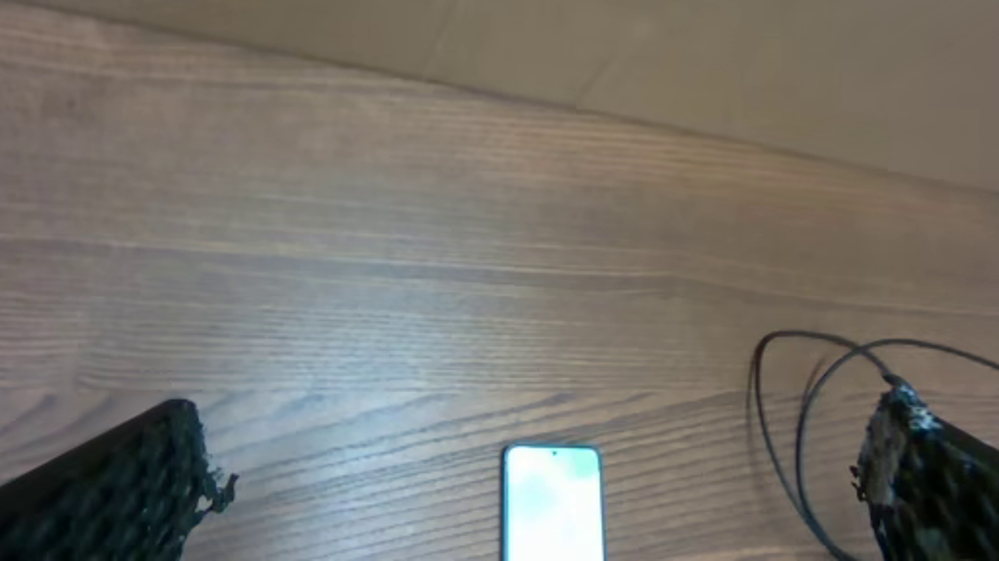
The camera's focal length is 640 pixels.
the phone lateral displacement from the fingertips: 24mm to the right
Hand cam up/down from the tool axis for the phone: down
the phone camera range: 443mm
